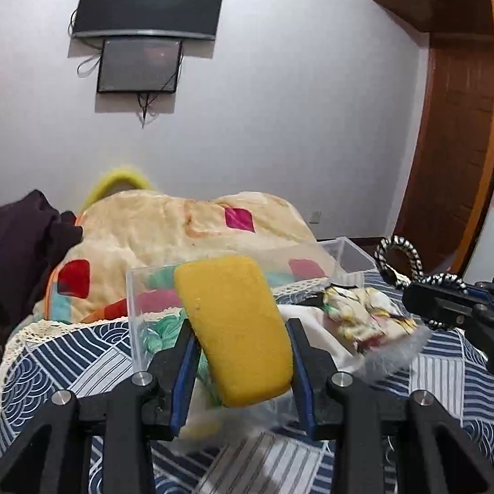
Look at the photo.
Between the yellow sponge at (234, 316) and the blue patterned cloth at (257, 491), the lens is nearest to the yellow sponge.
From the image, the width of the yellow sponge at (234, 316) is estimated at 3.3 cm.
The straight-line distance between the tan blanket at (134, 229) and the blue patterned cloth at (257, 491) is 63.1 cm.
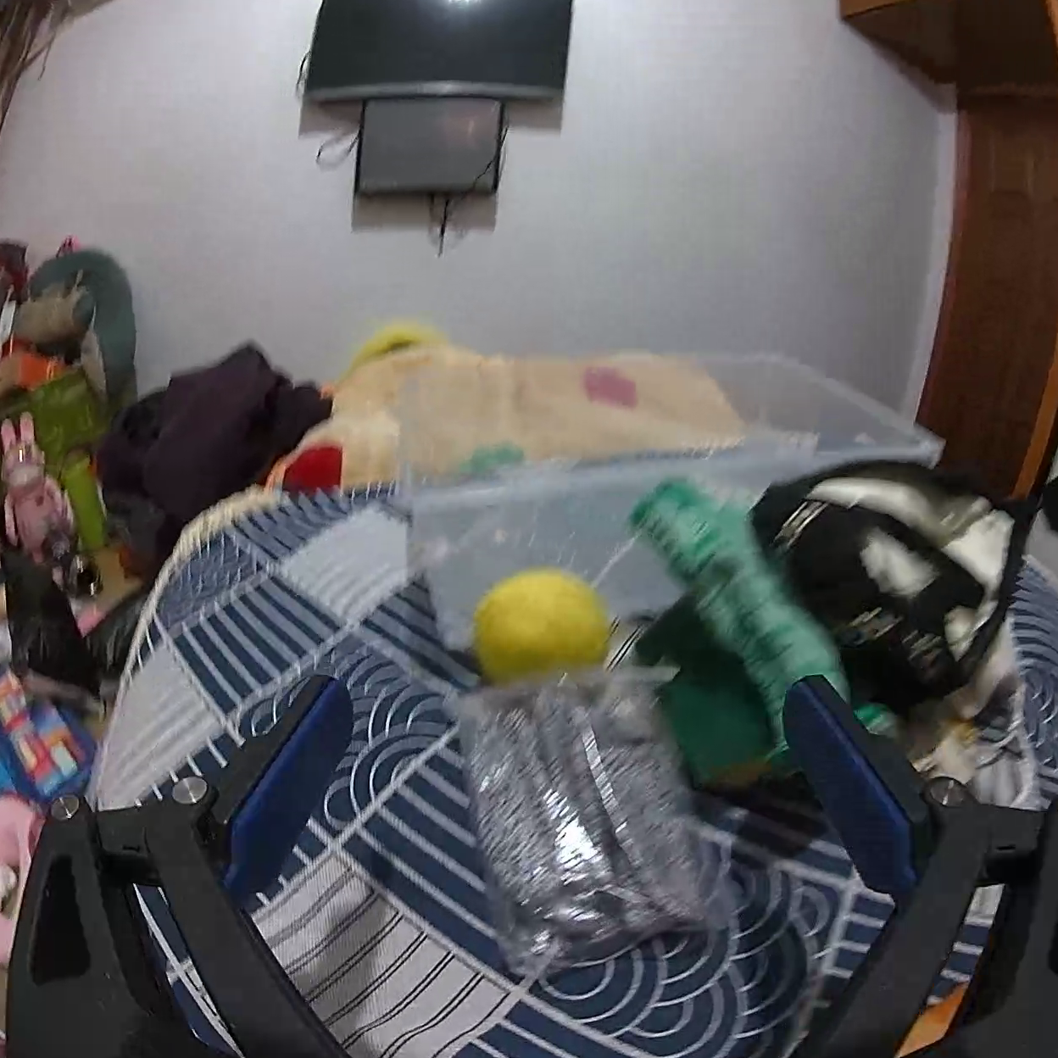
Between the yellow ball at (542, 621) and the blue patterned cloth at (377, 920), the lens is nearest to the blue patterned cloth.
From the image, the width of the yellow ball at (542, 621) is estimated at 4.5 cm.
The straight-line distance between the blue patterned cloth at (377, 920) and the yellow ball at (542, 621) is 10.9 cm.
